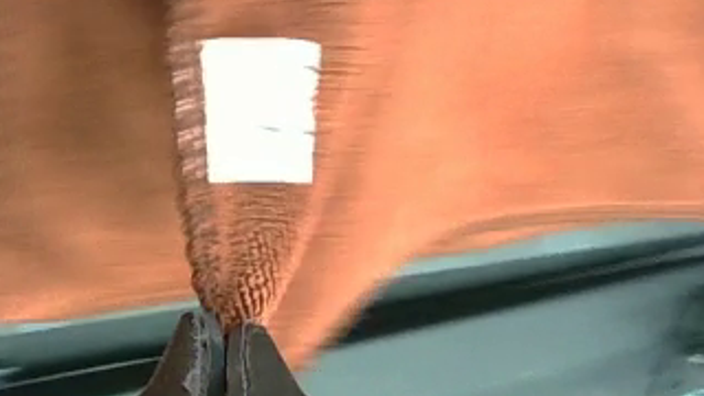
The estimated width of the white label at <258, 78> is 2 cm.
